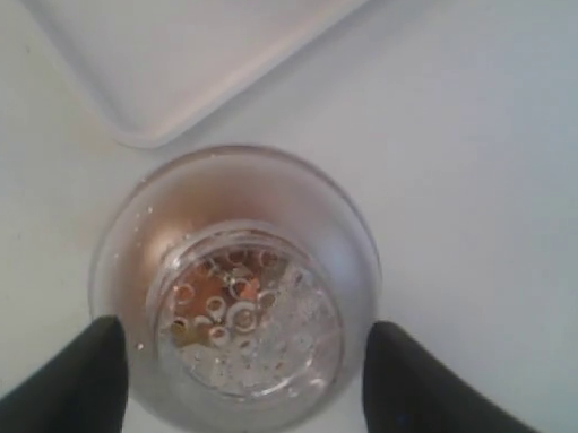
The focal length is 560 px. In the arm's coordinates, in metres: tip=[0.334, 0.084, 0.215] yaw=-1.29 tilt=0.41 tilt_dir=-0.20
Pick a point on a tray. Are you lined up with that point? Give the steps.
Tray: at (187, 48)
Where the gripper would land: (166, 285)
Gap right in the image: about 0.010 m
Gap up in the image: about 0.138 m
Image right, in the arm's axes = (cos(yaw), sin(yaw)) = (cos(-1.29), sin(-1.29)) = (0.277, -0.961)
Image up, in the arm's axes = (-sin(yaw), cos(yaw)) = (0.961, 0.277)
Move = gap right * image right + gap up * image up = 0.010 * (0.277, -0.961) + 0.138 * (0.961, 0.277) = (0.135, 0.029) m
Target = tip + move = (0.334, 0.084) + (0.135, 0.029) = (0.469, 0.113) m
Length of the move = sqrt(0.135^2 + 0.029^2) = 0.138 m
Lined up (within 0.02 m)? 0.138 >= 0.02, so no
